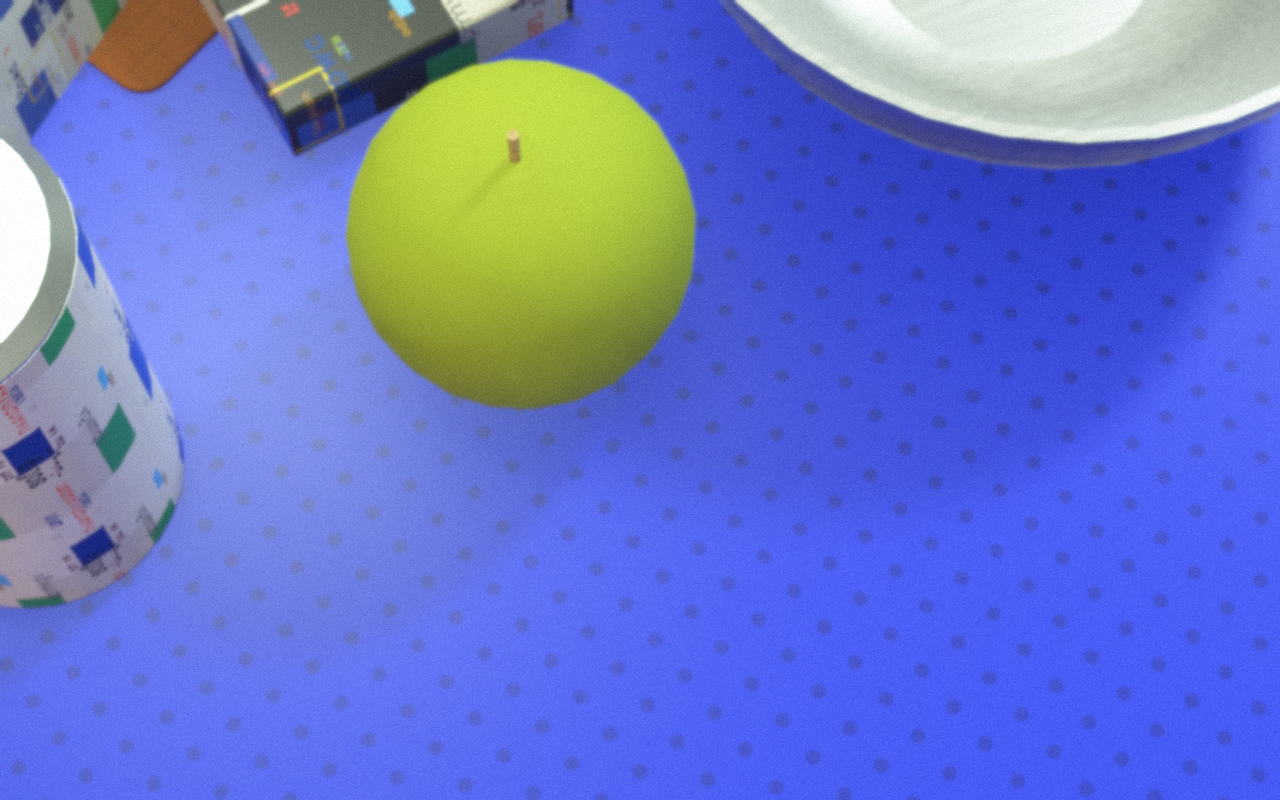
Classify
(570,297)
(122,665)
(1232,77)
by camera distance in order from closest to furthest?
(570,297) → (122,665) → (1232,77)

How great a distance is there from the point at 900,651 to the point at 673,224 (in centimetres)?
11.1

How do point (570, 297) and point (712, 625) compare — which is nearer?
point (570, 297)

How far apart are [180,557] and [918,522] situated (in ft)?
0.56

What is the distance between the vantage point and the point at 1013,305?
21.52 inches

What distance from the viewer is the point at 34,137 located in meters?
0.56

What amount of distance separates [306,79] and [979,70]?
6.59 inches

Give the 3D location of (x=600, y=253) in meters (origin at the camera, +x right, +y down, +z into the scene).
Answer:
(-0.008, -0.031, 0.478)

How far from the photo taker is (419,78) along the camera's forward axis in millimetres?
558

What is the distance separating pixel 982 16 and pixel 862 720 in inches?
7.32

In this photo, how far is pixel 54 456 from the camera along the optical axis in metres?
0.45

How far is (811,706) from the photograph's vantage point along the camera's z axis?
0.51 m

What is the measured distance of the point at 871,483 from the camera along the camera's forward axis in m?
0.53

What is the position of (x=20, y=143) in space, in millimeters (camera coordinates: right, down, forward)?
(-117, -49, 426)

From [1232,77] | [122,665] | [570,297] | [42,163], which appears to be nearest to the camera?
[42,163]

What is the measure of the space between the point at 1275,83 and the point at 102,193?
0.28m

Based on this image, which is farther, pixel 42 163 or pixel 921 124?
pixel 921 124

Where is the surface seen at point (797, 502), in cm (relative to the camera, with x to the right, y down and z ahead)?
(3.7, 2.4, 52.7)

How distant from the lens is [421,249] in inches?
18.84

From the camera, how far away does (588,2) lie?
1.896ft

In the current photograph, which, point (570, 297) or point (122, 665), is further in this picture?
point (122, 665)

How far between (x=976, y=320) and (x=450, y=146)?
14.2 centimetres

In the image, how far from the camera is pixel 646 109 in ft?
1.86
